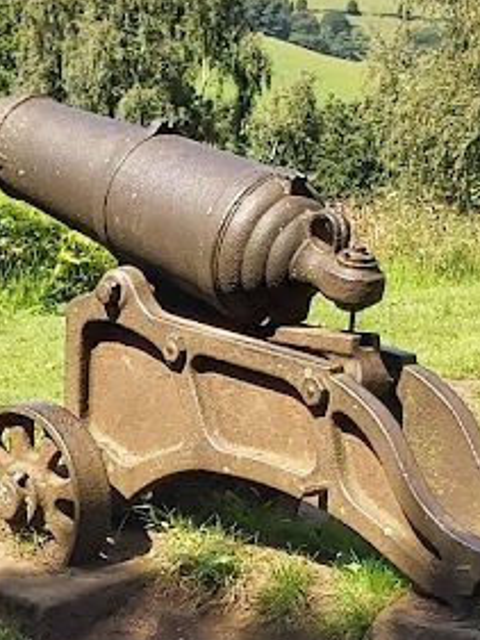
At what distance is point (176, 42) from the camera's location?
122ft

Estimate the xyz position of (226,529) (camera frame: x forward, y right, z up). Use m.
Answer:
(6.35, -0.05, -0.76)

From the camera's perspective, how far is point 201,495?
6502 millimetres

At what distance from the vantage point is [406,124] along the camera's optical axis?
2369 cm

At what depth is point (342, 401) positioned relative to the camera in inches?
215

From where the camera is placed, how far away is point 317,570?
5.96 m

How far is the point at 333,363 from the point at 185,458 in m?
0.72

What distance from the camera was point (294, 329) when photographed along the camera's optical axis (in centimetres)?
576

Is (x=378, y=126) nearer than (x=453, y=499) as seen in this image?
No

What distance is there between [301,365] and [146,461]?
854mm

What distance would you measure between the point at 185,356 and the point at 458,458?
97 cm

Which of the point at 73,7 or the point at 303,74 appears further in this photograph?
the point at 303,74

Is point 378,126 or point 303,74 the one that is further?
point 303,74

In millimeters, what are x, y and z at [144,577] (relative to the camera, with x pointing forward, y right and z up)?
(6036, -329, -886)

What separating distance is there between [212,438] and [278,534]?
0.61m

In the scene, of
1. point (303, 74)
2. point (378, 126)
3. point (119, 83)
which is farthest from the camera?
point (303, 74)

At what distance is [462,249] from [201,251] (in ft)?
26.6

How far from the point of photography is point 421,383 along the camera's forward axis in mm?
5819

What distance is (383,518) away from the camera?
5.50 metres

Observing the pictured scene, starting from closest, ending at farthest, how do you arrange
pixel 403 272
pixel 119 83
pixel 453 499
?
1. pixel 453 499
2. pixel 403 272
3. pixel 119 83

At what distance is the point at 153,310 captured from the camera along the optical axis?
6064 mm

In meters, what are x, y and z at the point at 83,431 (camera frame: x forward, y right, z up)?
(6.18, -0.55, -0.39)

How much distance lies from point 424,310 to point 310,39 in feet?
170
